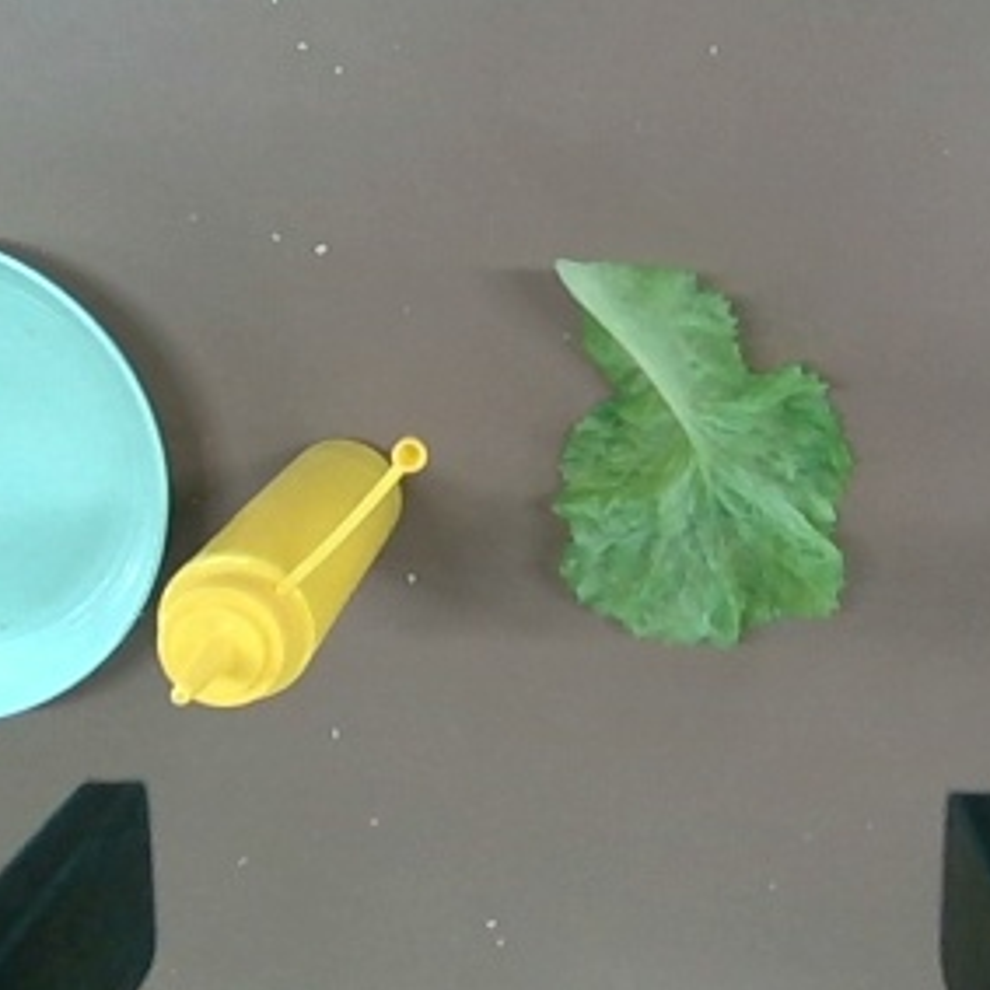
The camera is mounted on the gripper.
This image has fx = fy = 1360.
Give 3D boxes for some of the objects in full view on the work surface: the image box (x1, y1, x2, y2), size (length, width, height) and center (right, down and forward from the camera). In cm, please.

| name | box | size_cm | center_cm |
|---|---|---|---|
| yellow squeeze bottle | [157, 437, 427, 707] | [5.7, 4.8, 15.3] | [-5.9, 1.5, 47.9] |
| green lettuce leaf | [556, 262, 850, 647] | [14.8, 11.0, 3.3] | [8.1, -1.3, 51.6] |

